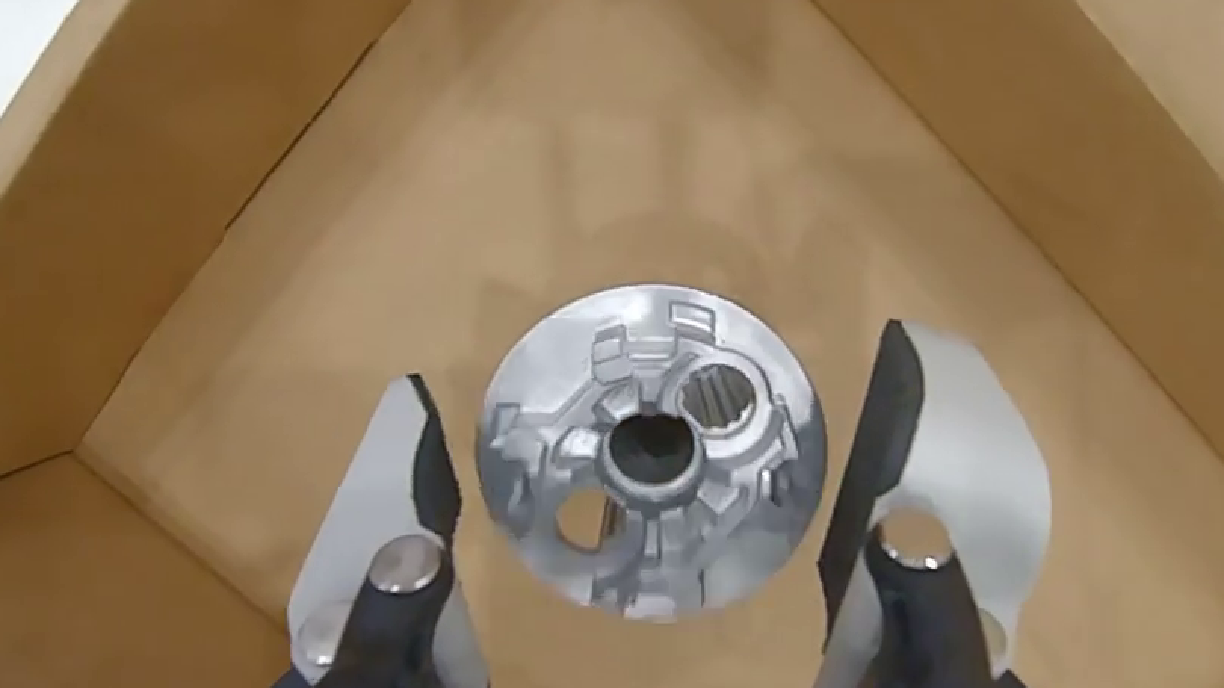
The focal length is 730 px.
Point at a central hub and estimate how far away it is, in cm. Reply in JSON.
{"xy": [649, 464], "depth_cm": 11.3}
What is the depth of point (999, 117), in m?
0.132
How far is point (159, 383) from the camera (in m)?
0.177
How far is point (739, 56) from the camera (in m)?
0.162
